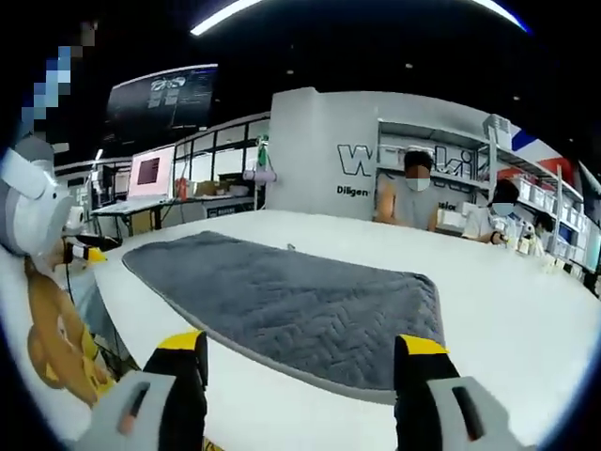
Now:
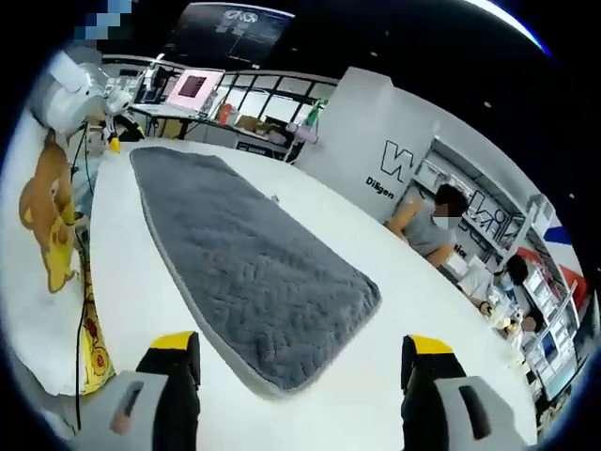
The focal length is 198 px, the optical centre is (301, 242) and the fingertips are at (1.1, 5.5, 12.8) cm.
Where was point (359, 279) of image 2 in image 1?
[408, 278]
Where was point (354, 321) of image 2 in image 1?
[433, 312]
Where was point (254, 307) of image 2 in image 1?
[370, 348]
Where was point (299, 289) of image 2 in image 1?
[383, 314]
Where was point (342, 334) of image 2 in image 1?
[435, 327]
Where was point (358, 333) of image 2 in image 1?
[441, 318]
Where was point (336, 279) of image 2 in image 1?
[395, 288]
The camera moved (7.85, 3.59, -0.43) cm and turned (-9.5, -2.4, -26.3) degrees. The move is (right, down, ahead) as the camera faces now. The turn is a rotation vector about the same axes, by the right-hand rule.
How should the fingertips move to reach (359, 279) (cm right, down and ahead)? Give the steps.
Same point in image 1: (408, 278)
Lens distortion: too large to triangulate
Depth by eye: about 36.2 cm
Right of the camera: about 11.1 cm
Down from the camera: about 7.2 cm
From the fingertips = (right, down, depth) - fingertips = (11.1, 7.2, 36.2) - (1.1, 5.5, 12.8) = (10.0, 1.7, 23.4) cm
Between the fingers? no
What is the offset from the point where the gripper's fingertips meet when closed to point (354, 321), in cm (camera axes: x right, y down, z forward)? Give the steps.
Same point in image 1: (433, 312)
Lens distortion: too large to triangulate
Depth by eye: about 25.6 cm
Right of the camera: about 7.5 cm
Down from the camera: about 11.2 cm
From the fingertips = (right, down, depth) - fingertips = (7.5, 11.2, 25.6) - (1.1, 5.5, 12.8) = (6.4, 5.7, 12.8) cm
Between the fingers? no
